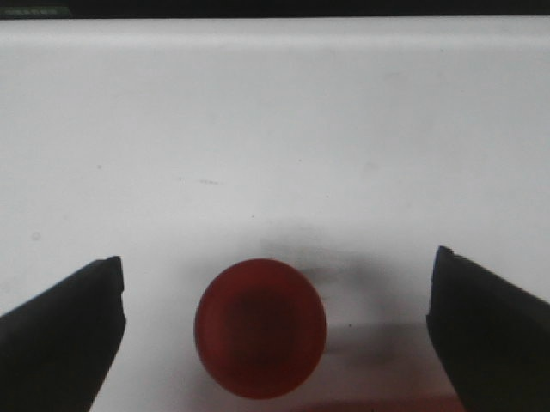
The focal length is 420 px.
Next: depth of the spot at (13, 257) minus depth of the spot at (204, 352). In m, please. A rough figure will do. Format: JSON
=> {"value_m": 0.08}
Say the depth of the spot at (296, 372). In m, please. A rough figure will do. Format: JSON
=> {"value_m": 0.12}
Compute the depth of the spot at (207, 63) in camera coordinates. In m, please. A rough figure will do. Format: JSON
=> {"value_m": 0.23}
